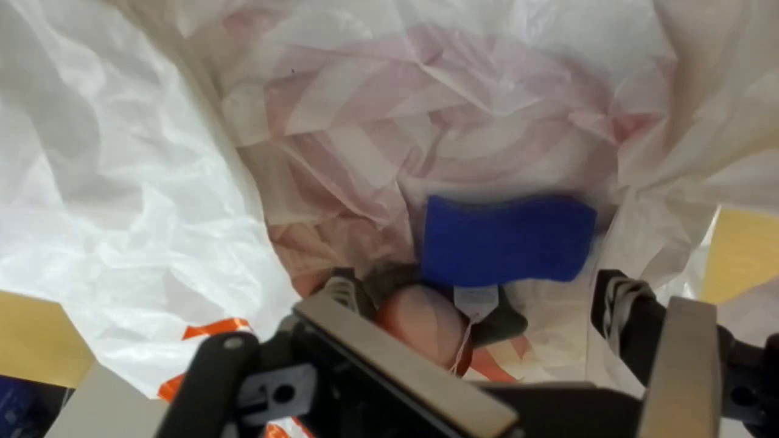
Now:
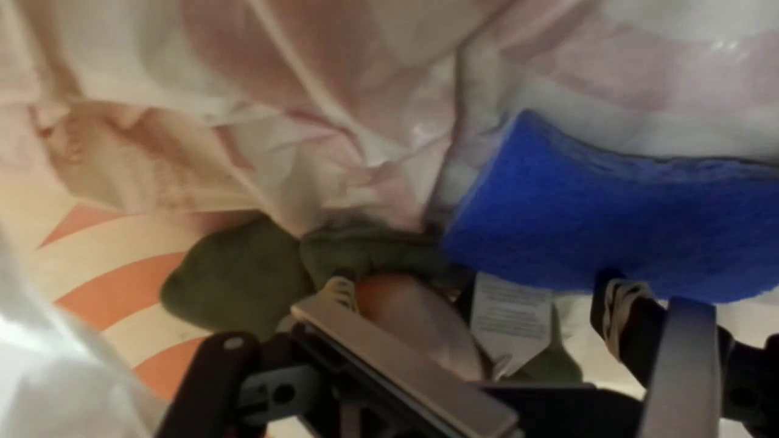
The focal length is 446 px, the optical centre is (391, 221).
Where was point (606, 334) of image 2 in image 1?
on the gripper
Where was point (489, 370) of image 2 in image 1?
[466, 324]
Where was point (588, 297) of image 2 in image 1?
[524, 287]
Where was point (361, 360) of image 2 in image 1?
on the gripper
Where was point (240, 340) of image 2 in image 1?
on the gripper
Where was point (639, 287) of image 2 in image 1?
on the gripper
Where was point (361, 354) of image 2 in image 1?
on the gripper
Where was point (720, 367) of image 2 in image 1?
on the gripper
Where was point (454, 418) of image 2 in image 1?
on the gripper
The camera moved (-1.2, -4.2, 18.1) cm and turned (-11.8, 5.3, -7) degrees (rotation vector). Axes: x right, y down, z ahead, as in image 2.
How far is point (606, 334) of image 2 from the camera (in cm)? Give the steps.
Same point in image 1: it moves with the camera, so can't triangulate
Depth: about 15.3 cm
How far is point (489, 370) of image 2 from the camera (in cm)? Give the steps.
Same point in image 1: (466, 324)
Lens distortion: small
With the camera's turn undone = (466, 324) rotated by (11.8, -5.3, 7) degrees = (416, 236)
Shift in y = 236 - 370 = -134 px
Pixels from centre = 236 - 221 = 15 px
Depth = (focal length * move down - pixels from centre * move ahead) / shift = (446 * (-4.2) - 15 * 18.1) / (-134) = (-1873.2 - 271.5) / (-134) = -2144.7 / (-134) = 16.0 cm
